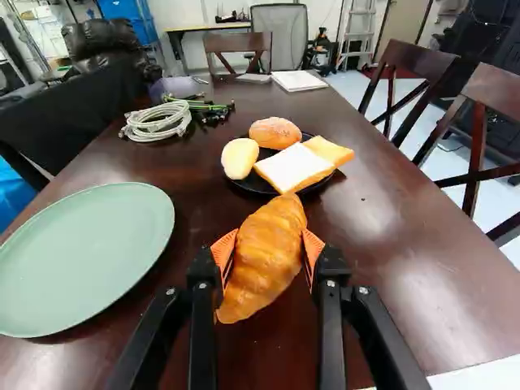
closer to camera (the green plate at <82, 252> vs the croissant at <266, 262>): The croissant.
3D distance between the dark plate at <253, 183> and the croissant at <266, 262>: 239 mm.
greater camera distance (the bun at <273, 133>, the white notebook at <293, 80>): The white notebook.
